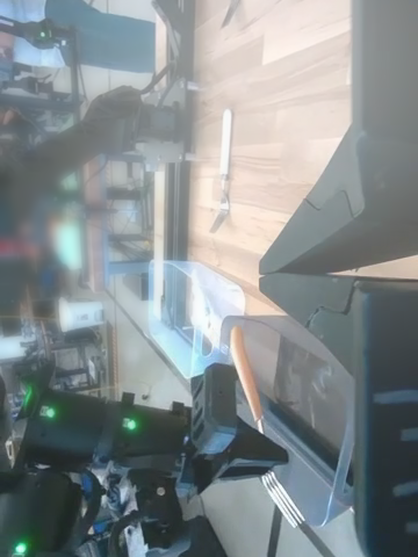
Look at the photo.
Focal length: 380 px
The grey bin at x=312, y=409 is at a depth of 41.8 cm.
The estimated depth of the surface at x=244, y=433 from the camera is 30.3 cm.
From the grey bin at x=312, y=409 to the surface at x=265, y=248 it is 20.5 cm.
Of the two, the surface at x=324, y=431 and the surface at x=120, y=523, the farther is the surface at x=324, y=431.
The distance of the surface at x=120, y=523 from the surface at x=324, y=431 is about 24.7 cm.
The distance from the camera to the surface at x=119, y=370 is 502.6 cm.
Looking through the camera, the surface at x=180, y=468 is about 27.3 cm away.
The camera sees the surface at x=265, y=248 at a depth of 48.8 cm.
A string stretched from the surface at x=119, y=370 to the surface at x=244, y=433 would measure 501.3 cm.
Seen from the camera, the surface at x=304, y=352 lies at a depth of 42.7 cm.
